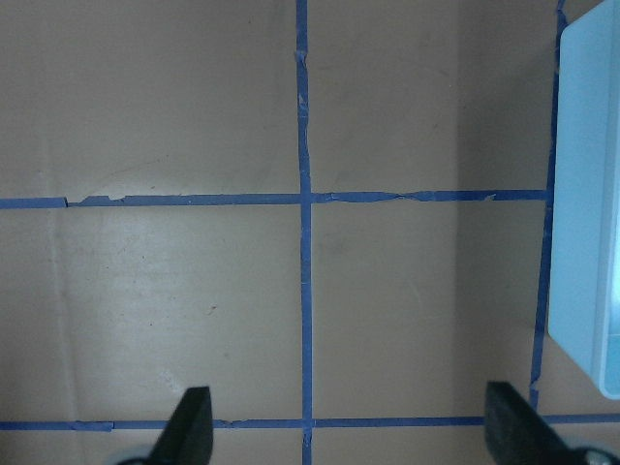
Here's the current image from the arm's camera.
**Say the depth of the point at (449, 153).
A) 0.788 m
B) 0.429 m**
B

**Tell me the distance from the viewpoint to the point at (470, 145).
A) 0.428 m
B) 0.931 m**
A

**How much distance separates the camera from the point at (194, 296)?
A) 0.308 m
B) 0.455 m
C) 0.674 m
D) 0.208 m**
B

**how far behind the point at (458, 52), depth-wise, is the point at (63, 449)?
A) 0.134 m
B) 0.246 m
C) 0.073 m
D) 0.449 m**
C

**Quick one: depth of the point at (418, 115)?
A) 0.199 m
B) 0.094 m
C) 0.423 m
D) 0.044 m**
C

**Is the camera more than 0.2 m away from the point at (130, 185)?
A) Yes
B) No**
A

